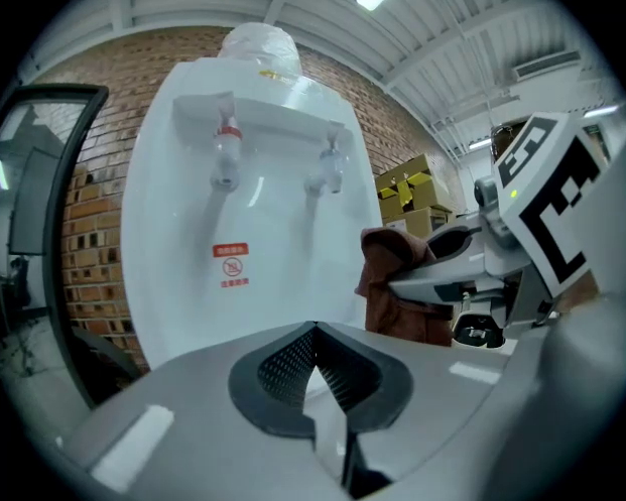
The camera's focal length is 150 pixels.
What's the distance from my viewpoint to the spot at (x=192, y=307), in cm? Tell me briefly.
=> The spot at (x=192, y=307) sits 11.4 cm from the camera.
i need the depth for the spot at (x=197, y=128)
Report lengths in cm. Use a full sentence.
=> The spot at (x=197, y=128) has a depth from the camera of 11.8 cm.
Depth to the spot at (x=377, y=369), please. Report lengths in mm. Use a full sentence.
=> The spot at (x=377, y=369) appears at a camera distance of 54 mm.
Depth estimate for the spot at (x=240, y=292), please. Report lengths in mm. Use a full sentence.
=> Along the camera's viewing axis, the spot at (x=240, y=292) is 140 mm out.
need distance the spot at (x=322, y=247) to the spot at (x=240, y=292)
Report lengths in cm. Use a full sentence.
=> In the real scene, the spot at (x=322, y=247) and the spot at (x=240, y=292) are separated by 10.8 cm, point to point.
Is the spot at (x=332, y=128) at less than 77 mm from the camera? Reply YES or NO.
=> NO
